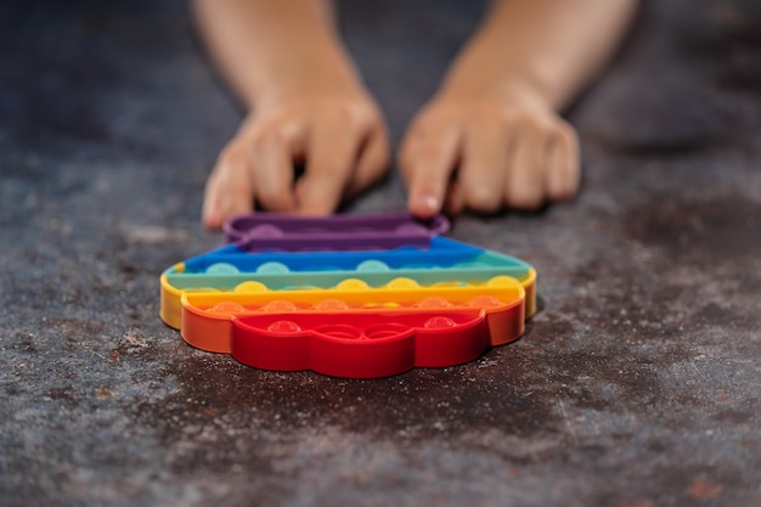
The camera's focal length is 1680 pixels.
length the pop it fidget toy seen at <347, 297> please
Give it in centimeters. Just the number.
Answer: 12.5
